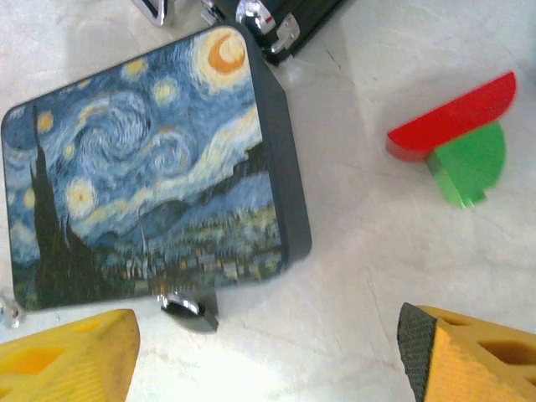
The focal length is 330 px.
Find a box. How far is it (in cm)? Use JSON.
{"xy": [152, 167], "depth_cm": 16.9}
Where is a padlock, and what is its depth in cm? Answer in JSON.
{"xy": [188, 306], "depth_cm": 20.2}
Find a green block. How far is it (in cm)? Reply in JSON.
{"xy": [474, 162], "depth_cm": 16.1}
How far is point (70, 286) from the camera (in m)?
0.182
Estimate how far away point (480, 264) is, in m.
0.184
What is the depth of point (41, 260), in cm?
19.0
